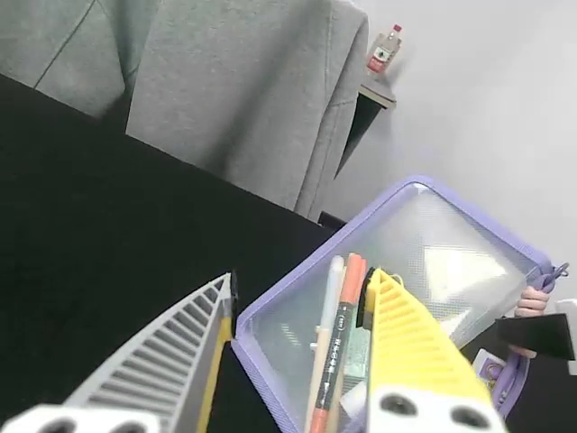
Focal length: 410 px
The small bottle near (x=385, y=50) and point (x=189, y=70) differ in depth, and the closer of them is point (x=189, y=70).
